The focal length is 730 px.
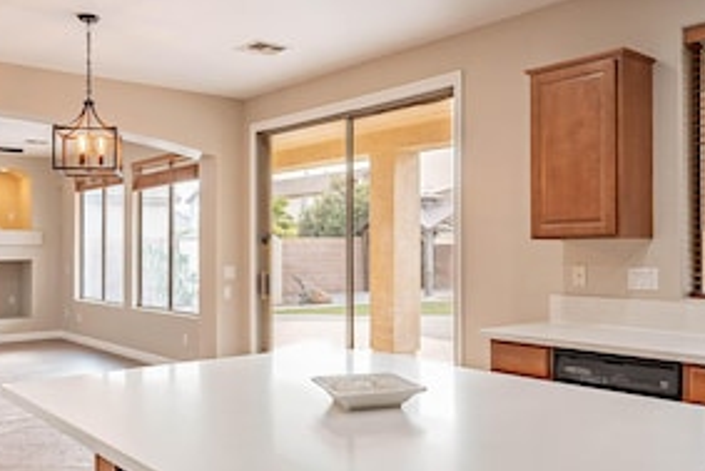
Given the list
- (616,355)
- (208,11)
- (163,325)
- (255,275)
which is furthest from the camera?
(163,325)

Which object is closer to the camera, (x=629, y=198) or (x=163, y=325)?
(x=629, y=198)

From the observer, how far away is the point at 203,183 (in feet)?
21.5

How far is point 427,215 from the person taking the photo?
486cm

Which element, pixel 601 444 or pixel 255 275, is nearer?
pixel 601 444

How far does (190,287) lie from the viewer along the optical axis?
761 cm

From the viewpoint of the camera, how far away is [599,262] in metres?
3.76

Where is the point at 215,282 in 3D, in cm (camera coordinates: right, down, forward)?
(-120, 42, 640)

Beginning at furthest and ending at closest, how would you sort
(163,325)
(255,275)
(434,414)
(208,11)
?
1. (163,325)
2. (255,275)
3. (208,11)
4. (434,414)

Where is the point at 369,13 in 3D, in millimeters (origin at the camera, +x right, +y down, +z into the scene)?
(103, -1285, 4241)

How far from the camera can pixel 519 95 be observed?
13.8ft

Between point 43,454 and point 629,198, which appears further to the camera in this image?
point 43,454

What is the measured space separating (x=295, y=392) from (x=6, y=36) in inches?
144

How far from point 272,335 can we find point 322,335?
2.29 feet

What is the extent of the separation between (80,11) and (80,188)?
562 centimetres

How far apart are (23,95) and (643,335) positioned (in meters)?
4.48

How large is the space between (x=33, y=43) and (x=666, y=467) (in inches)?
184

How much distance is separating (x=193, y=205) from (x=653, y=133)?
5.12 m

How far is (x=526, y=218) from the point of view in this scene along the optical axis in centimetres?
412

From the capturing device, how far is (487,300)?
4382 mm

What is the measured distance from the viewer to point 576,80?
139 inches

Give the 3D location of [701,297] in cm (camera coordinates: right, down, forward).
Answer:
(163, 29, 338)

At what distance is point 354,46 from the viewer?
4894 mm
